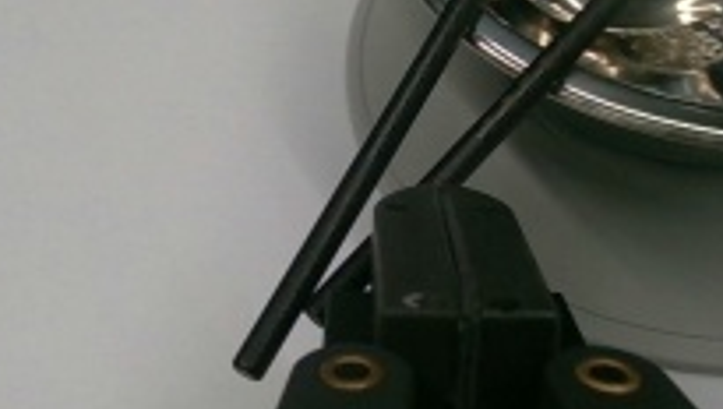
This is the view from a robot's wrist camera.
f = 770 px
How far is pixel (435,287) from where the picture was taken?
8.0 centimeters
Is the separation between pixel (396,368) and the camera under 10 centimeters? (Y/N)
Y
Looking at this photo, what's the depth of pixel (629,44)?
17.9 centimeters
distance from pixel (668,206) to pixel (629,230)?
1.0 centimeters
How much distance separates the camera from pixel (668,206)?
16.1 centimeters
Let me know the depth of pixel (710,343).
14.7 centimeters
